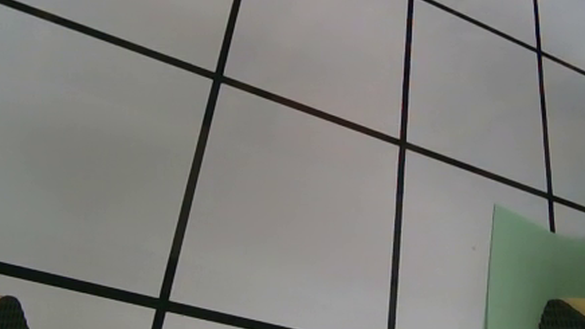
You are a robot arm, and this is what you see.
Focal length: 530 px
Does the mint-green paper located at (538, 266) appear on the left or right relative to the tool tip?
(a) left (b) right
(b) right
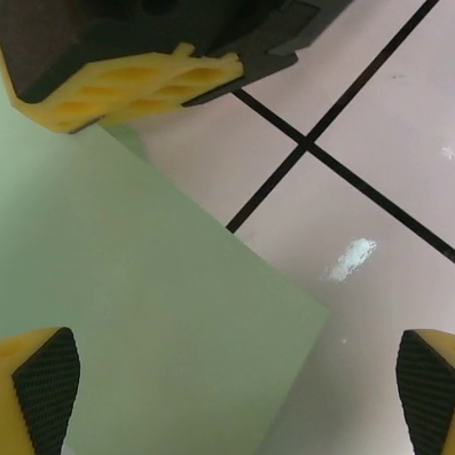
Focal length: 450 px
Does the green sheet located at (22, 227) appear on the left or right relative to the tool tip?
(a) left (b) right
(a) left
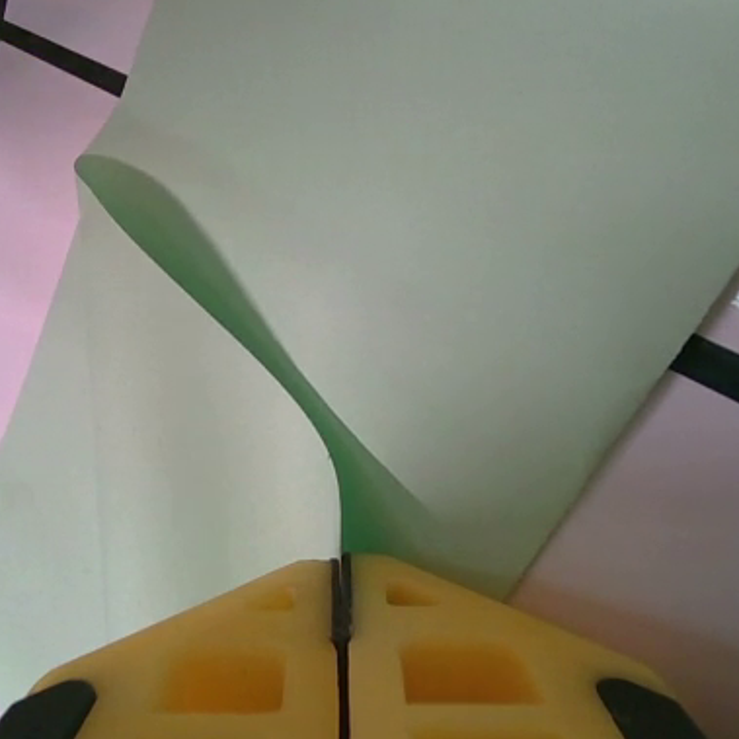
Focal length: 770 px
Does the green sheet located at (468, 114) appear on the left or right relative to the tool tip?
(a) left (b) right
(b) right
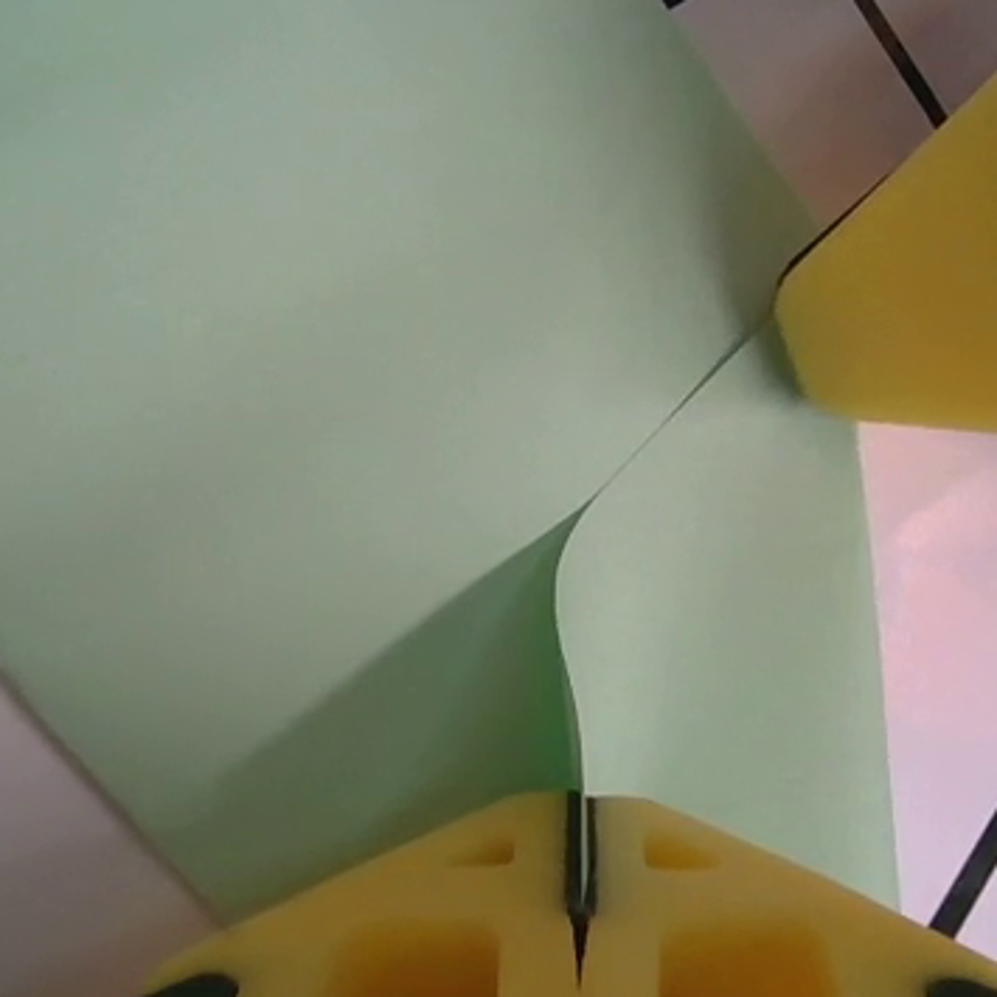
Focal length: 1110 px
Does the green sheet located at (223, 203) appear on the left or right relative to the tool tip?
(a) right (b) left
(b) left
